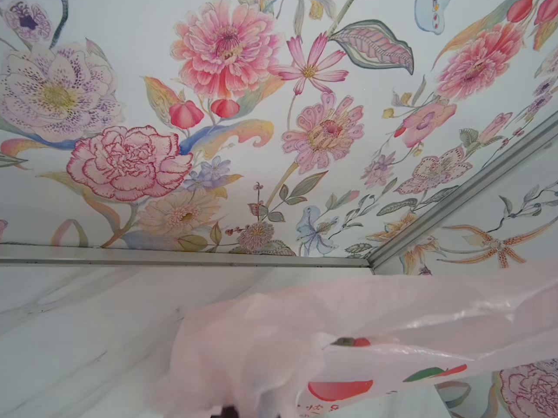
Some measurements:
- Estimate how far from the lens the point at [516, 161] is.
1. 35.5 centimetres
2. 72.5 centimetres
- 2
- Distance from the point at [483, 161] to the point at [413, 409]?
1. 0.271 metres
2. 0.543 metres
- 2
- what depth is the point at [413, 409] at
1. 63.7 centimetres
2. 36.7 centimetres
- 1
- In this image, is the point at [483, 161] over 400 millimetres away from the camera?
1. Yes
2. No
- 1
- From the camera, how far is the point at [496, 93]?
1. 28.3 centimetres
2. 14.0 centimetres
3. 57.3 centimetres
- 3
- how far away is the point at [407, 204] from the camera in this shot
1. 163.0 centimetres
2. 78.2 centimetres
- 2
